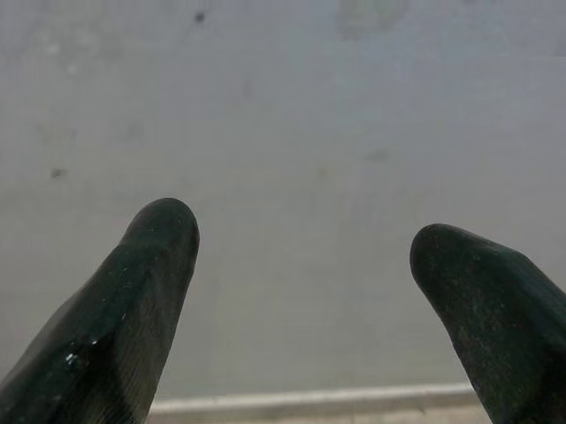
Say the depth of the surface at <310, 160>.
Roughly 0.467 m.
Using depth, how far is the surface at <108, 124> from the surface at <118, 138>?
It comes to 0.019 m.
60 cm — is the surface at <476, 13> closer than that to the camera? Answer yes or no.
Yes
